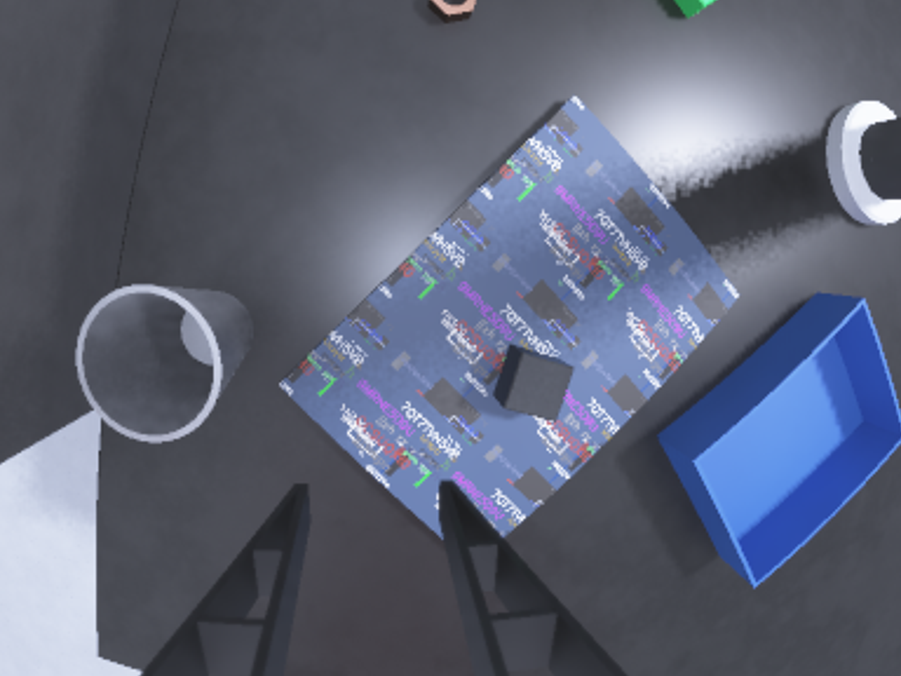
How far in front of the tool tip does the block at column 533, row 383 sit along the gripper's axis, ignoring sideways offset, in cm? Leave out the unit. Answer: 16.1
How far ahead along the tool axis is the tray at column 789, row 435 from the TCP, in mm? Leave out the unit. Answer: 196
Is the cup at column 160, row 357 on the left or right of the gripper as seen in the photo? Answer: left
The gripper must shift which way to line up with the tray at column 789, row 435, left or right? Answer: right
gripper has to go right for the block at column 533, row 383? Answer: yep
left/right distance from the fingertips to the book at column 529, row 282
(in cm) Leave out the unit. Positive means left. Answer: -8.6
